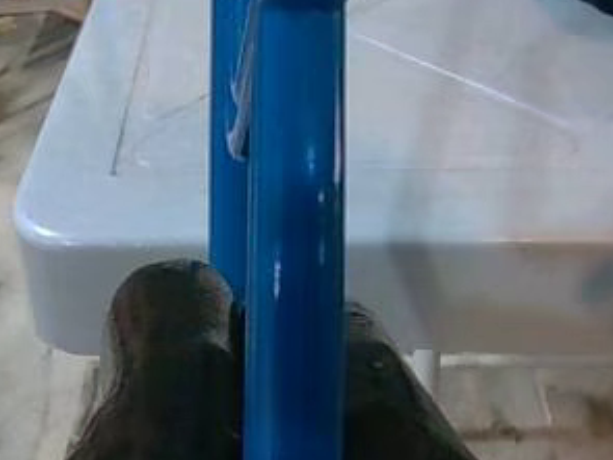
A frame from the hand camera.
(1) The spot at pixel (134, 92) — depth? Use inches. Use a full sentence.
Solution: The z-distance from the camera to the spot at pixel (134, 92) is 11.0 inches.
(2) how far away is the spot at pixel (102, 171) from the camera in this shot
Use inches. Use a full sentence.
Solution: The range from the camera to the spot at pixel (102, 171) is 9.4 inches.
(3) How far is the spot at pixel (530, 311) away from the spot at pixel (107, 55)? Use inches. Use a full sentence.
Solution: From the spot at pixel (530, 311) to the spot at pixel (107, 55) it is 6.7 inches.
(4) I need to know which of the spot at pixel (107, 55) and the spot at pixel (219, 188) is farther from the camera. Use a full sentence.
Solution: Comparing the spot at pixel (219, 188) and the spot at pixel (107, 55), the more distant object is the spot at pixel (107, 55).
